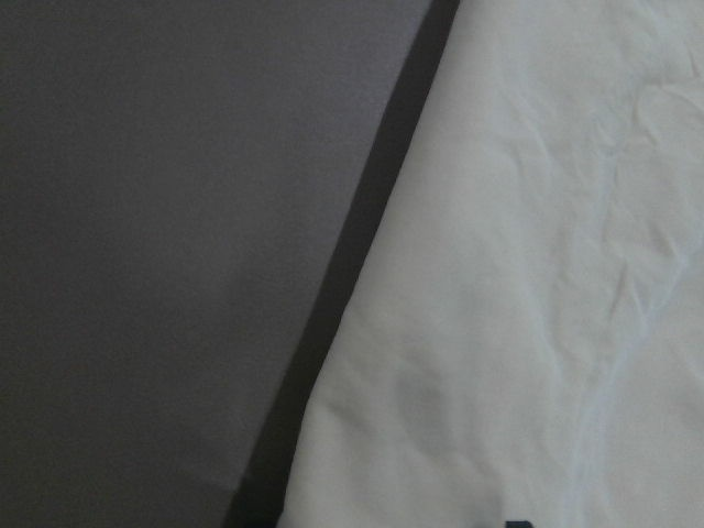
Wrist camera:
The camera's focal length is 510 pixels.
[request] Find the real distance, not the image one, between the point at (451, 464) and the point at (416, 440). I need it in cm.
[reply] 1.5
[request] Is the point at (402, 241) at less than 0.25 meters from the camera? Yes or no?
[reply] yes
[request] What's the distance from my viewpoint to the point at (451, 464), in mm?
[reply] 159
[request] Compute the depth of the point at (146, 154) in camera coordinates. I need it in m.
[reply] 0.137
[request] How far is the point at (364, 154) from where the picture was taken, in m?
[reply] 0.165
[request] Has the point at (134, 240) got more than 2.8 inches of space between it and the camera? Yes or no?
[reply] yes
